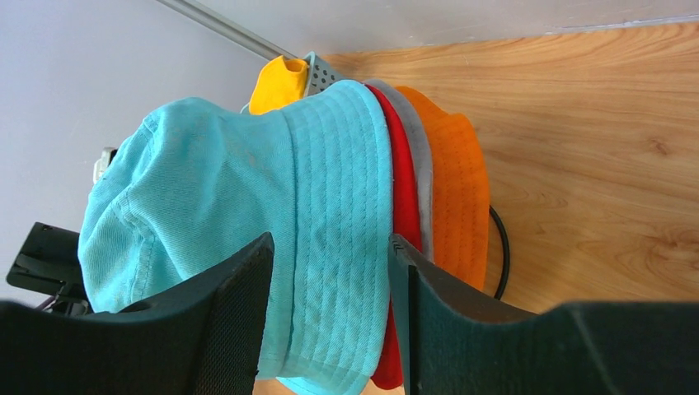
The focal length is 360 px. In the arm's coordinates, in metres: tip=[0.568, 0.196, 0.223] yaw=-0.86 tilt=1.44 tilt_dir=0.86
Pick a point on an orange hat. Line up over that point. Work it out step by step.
Orange hat: pixel (462, 191)
Where the gripper would land: (354, 248)
Offset right in the picture ≈ 0.028 m
Offset up in the picture ≈ 0.035 m
Picture right, in the arm's axes = (cos(yaw), sin(yaw)) = (cos(-0.86), sin(-0.86)) = (0.652, -0.758)
Picture up, in the arm's axes = (-sin(yaw), cos(yaw)) = (0.758, 0.652)
Move = offset right * picture right + offset up * picture up = 0.028 * (0.652, -0.758) + 0.035 * (0.758, 0.652) = (0.045, 0.002) m
Target = tip + move = (0.568, 0.196) + (0.045, 0.002) = (0.613, 0.198) m
Distance to move = sqrt(0.045^2 + 0.002^2) = 0.045 m
Lined up before moving (within 0.02 m)? 0.045 >= 0.02, so no
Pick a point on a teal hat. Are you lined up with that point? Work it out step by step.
Teal hat: pixel (219, 176)
Where the gripper would land: (354, 248)
Offset right in the picture ≈ -0.035 m
Offset up in the picture ≈ 0.033 m
Picture right, in the arm's axes = (cos(yaw), sin(yaw)) = (cos(-0.86), sin(-0.86)) = (0.652, -0.758)
Picture up, in the arm's axes = (-sin(yaw), cos(yaw)) = (0.758, 0.652)
Move = offset right * picture right + offset up * picture up = -0.035 * (0.652, -0.758) + 0.033 * (0.758, 0.652) = (0.002, 0.048) m
Target = tip + move = (0.568, 0.196) + (0.002, 0.048) = (0.570, 0.244) m
Distance to move = sqrt(0.002^2 + 0.048^2) = 0.048 m
Lined up (within 0.02 m)? 0.048 >= 0.02, so no
